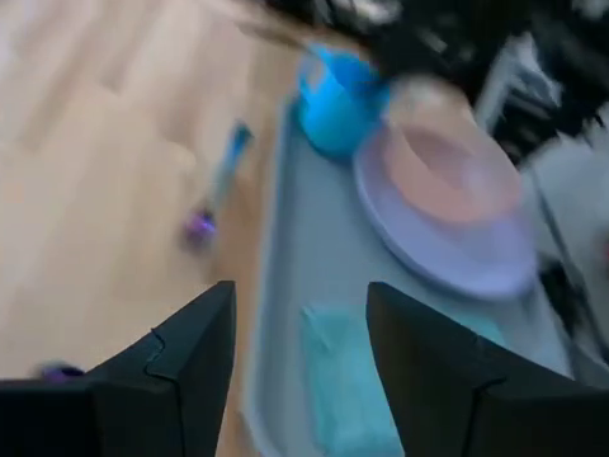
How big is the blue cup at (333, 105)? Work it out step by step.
True size ≈ 11.2 cm
Opposite edges: (313, 146), (357, 59)
Size in the image = √((357 - 313)² + (146 - 59)²) = 97 px
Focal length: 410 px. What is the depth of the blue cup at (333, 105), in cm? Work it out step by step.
Distance from the camera = focal length × true size / size in the image = 410 × 11.2 / 97 = 47.3 cm
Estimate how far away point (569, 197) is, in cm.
78.6
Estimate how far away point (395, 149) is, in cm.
50.6
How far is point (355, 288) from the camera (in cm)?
41.2
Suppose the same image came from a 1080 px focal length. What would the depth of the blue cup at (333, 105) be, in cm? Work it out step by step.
Distance from the camera = focal length × true size / size in the image = 1080 × 11.2 / 97 = 124.7 cm
